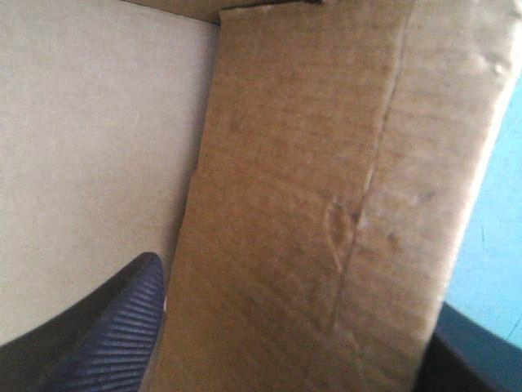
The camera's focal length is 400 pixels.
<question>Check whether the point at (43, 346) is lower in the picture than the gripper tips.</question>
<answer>yes</answer>
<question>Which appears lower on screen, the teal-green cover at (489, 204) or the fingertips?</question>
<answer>the fingertips</answer>
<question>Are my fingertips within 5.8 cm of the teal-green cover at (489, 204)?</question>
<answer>no</answer>
